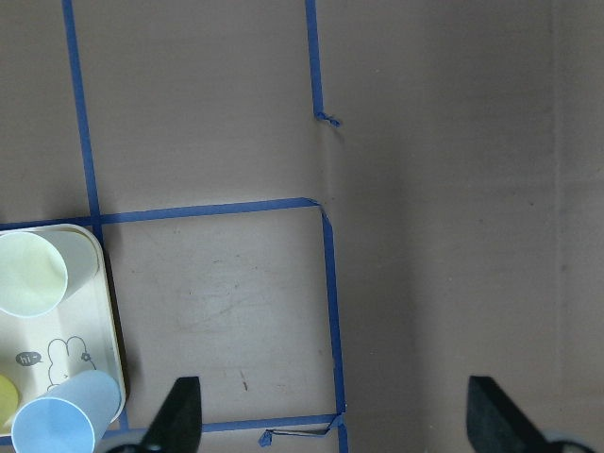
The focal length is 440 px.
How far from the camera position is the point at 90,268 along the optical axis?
1.436ft

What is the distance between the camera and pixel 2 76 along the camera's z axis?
0.44m

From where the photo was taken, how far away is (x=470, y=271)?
1.512ft

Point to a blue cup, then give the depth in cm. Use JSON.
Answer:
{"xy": [61, 425], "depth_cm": 45.0}

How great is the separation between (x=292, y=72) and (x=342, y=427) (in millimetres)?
382

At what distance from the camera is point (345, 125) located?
0.44 meters

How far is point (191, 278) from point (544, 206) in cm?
37.6

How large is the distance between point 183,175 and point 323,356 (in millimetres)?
242

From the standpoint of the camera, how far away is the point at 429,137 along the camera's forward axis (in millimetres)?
445

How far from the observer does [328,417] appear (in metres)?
0.48

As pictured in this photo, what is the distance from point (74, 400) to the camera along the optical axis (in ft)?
1.31

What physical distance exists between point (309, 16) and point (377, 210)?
0.20m

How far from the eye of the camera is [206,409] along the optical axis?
18.92 inches

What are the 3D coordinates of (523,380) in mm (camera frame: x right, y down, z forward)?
(238, 166, 475)

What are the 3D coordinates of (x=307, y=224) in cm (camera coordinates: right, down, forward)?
(0.3, -0.4, 45.6)

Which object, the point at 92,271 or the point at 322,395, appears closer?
the point at 92,271

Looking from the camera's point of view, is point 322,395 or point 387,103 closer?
point 387,103

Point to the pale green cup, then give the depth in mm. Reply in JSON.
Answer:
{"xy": [28, 274], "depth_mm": 461}

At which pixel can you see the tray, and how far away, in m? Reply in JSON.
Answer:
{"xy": [104, 311], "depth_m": 0.468}
